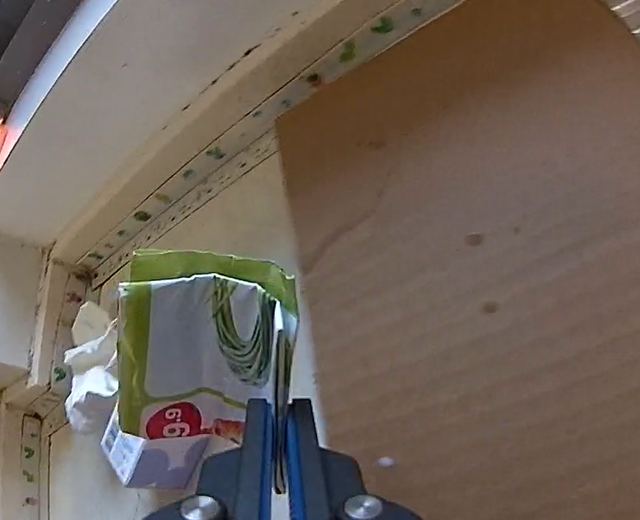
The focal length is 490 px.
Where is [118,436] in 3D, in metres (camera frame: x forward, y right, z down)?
(0.210, -0.097, 0.086)

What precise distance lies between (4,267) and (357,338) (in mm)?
295

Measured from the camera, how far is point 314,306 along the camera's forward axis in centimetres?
19.2

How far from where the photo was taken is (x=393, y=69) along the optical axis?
0.684 ft

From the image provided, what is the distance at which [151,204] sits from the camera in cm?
30.9

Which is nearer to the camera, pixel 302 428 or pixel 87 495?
pixel 302 428

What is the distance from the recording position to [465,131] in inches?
6.82

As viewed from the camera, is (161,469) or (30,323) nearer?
(161,469)

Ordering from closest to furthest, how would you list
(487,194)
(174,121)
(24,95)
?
(487,194) → (174,121) → (24,95)

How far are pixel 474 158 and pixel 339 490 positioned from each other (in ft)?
0.417

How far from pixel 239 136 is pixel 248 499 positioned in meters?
0.224

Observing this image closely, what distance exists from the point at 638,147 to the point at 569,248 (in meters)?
0.042

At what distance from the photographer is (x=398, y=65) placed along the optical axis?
0.207 meters

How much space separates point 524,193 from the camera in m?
0.151

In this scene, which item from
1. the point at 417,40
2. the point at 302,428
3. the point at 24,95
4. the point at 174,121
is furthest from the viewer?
the point at 24,95

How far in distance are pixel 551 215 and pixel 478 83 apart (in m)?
0.066

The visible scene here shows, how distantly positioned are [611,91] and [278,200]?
16.5cm

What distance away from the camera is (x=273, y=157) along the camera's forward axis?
0.260 meters

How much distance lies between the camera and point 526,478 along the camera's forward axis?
12.0cm

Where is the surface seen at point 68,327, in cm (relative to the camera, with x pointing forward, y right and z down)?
(33.1, -19.2, 5.1)

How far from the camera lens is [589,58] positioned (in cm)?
14.8

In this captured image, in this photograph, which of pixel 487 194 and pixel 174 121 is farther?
pixel 174 121

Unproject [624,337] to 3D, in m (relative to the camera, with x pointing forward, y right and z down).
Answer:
(0.116, 0.087, 0.020)
